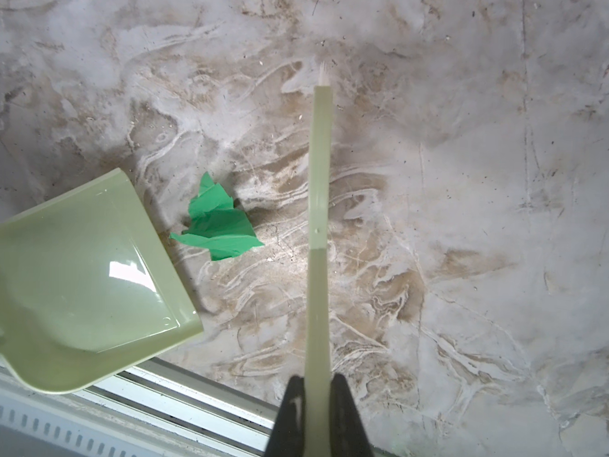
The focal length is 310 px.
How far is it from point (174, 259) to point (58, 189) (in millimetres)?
96

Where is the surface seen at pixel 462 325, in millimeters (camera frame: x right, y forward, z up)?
(132, 252, -75)

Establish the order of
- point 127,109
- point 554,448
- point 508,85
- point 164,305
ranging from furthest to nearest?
1. point 554,448
2. point 164,305
3. point 127,109
4. point 508,85

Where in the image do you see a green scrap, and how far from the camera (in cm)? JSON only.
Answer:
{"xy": [220, 225], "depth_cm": 22.4}

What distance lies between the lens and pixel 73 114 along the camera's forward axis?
0.711 ft

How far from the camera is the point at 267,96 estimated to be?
0.204 metres

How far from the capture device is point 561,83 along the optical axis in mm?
188

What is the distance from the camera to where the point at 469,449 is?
297mm

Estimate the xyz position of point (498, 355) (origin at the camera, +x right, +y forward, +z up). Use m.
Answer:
(0.167, 0.260, -0.102)

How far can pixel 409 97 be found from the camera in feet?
0.649

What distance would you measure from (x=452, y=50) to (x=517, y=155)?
82mm

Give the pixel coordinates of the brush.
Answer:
(320, 229)

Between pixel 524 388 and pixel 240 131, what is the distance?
316 mm

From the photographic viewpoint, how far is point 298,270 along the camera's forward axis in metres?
0.245

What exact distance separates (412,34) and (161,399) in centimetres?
35.3

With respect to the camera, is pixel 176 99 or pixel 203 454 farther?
pixel 203 454

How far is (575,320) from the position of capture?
0.244 meters

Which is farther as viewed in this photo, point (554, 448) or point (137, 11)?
point (554, 448)

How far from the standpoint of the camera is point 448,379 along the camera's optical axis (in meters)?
0.271
